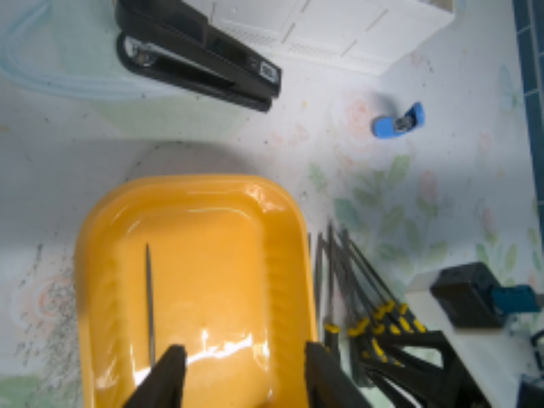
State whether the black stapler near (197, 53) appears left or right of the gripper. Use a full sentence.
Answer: In the photo, the black stapler near (197, 53) is found to the left of the gripper.
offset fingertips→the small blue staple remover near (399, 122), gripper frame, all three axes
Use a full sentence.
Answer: For the jaws to reach the small blue staple remover near (399, 122), they need to travel 20.8 cm right, 5.7 cm up and 26.6 cm forward.
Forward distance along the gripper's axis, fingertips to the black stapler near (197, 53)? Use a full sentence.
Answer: The gripper's remaining advance to be level with the black stapler near (197, 53) is 16.2 cm.
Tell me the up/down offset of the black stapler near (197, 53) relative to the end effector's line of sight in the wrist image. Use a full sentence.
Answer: Aligning the fingers with the black stapler near (197, 53), as seen in the wrist camera, takes a vertical move of 11.6 cm up.
